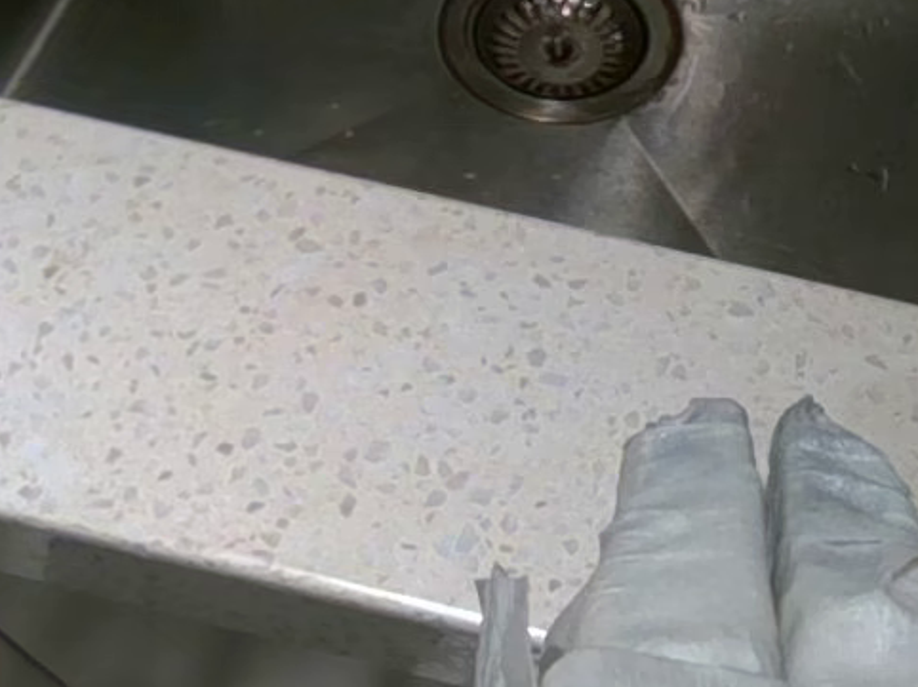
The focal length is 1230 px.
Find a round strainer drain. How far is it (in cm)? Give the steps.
Pixel: (558, 31)
Endpoints: (440, 34), (677, 34)
Apparent size = 677 - 440 = 237 px
True size ≈ 11.5 cm
Distance from the camera = focal length · true size / apparent size = 1230 · 11.5 / 237 = 59.7 cm
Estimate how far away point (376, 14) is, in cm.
59.5
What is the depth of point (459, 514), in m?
0.25
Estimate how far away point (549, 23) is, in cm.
59.8
